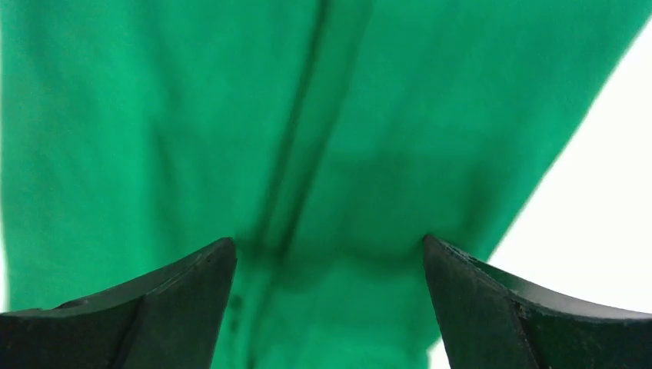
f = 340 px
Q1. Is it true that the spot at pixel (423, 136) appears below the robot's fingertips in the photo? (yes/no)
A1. no

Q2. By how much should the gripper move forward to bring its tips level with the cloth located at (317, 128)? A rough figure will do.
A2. roughly 3 cm

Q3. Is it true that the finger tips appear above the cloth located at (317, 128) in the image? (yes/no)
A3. no

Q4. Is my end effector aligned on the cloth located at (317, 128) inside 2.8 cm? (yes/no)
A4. no

